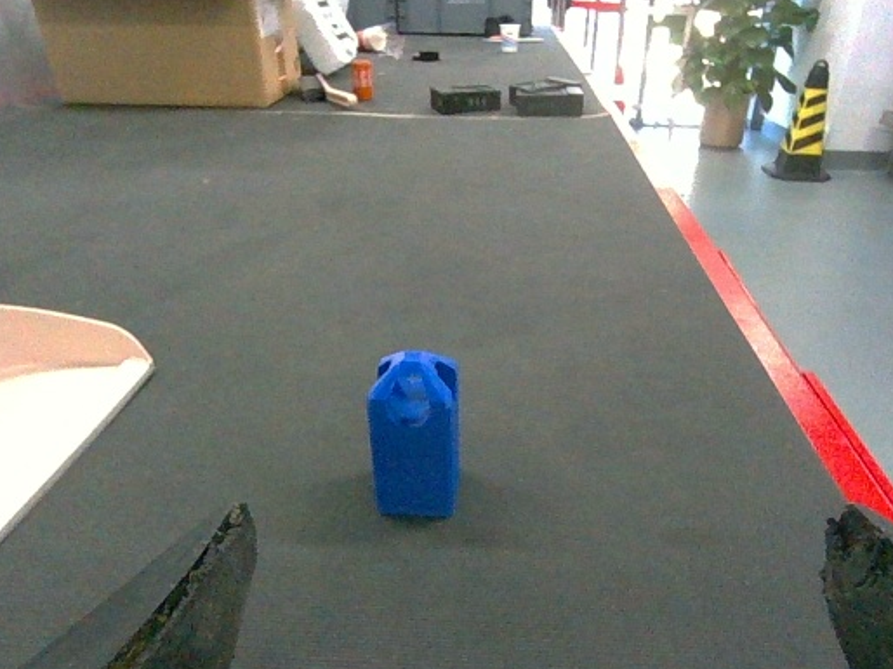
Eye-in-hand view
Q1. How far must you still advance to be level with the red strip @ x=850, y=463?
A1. 282 millimeters.

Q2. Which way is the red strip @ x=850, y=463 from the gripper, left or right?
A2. Right.

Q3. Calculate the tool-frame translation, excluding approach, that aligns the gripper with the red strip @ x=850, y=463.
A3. 237 millimeters to the right and 207 millimeters down.

